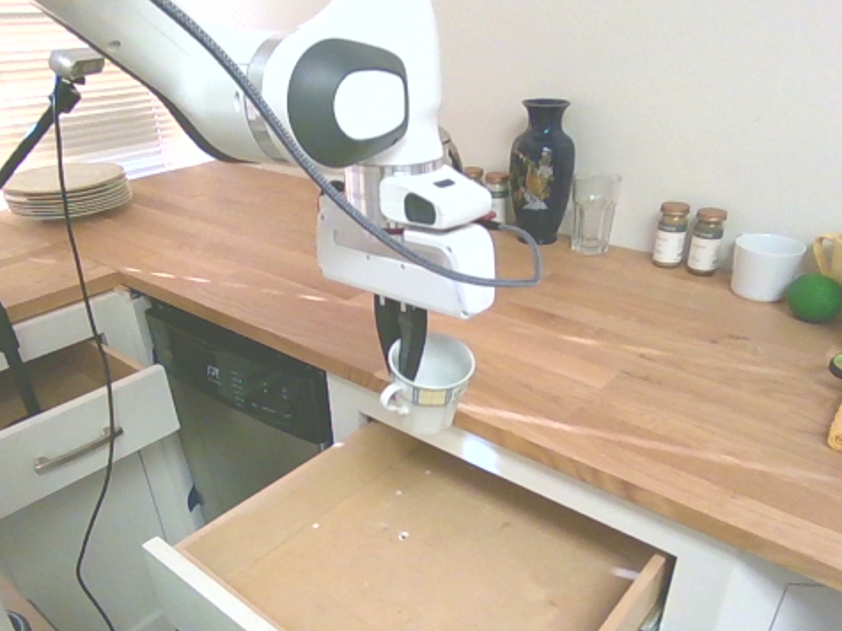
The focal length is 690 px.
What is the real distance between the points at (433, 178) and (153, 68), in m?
0.224
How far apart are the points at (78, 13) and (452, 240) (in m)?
0.293
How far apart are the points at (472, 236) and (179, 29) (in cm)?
26.3
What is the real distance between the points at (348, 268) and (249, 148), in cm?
16.9
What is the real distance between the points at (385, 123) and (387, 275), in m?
0.157
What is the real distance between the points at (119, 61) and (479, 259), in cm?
29.9
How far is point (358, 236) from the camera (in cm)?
64.9
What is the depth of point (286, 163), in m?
0.526
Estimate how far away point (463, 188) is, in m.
0.578
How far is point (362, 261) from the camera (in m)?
0.655
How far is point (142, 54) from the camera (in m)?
0.484
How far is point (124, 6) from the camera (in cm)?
46.1
